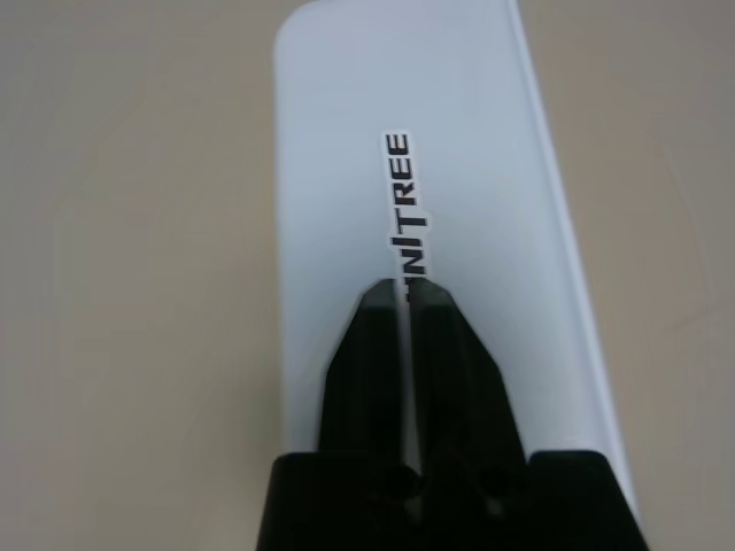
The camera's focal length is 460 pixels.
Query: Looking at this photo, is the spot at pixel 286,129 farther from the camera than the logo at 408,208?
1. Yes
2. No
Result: 1
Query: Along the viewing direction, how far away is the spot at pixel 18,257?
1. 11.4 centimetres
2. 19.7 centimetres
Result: 2
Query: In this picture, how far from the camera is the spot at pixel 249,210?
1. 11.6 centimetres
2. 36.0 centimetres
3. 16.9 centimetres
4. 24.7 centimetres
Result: 3
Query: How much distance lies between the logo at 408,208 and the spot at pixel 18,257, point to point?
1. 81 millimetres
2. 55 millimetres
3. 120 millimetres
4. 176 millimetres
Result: 4
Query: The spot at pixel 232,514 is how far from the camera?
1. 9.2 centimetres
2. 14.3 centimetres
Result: 2
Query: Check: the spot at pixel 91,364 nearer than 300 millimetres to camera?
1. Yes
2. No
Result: 1
